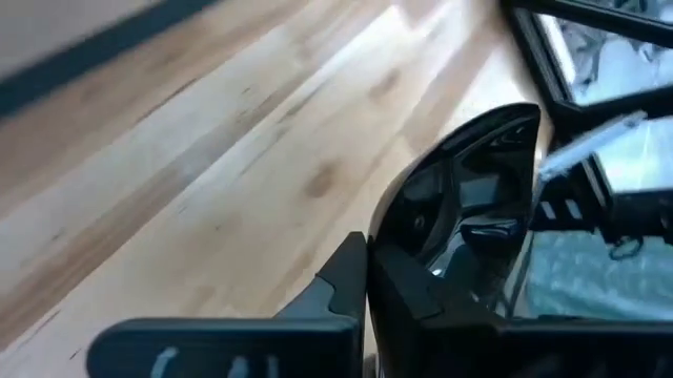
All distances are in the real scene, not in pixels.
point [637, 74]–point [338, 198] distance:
3866 mm
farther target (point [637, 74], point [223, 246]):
point [637, 74]
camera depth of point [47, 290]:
156 mm
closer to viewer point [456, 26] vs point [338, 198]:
point [338, 198]
